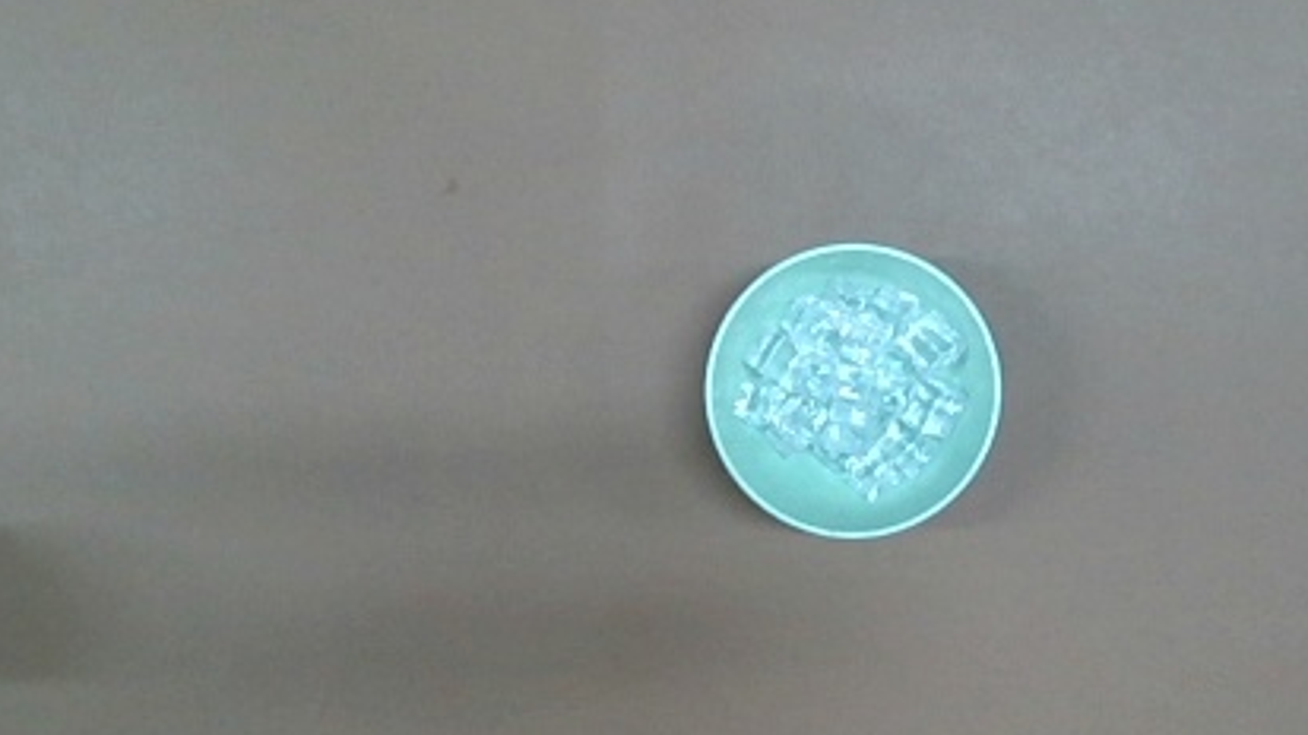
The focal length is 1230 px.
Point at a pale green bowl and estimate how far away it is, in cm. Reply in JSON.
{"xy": [802, 492], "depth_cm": 58.4}
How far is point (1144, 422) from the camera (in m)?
0.611
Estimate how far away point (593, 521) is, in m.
0.618
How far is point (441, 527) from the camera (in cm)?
61.9
